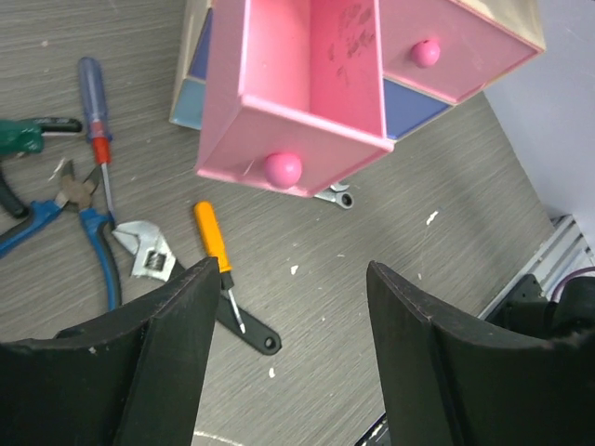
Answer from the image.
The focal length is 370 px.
> Using depth, how far is the spot at [518, 312] from the spot at [288, 387] in inches? Reply in plain English.
Straight-line distance, the spot at [518, 312] to the spot at [288, 387]: 13.9 inches.
> Could you estimate how far the spot at [518, 312] is from the camera in inches? Reply in plain English.
The camera's distance to the spot at [518, 312] comes out to 19.9 inches.
> What's the z-distance of the spot at [96, 138] from the camera in inches? Reply in plain English.
The scene depth at the spot at [96, 138] is 12.6 inches.
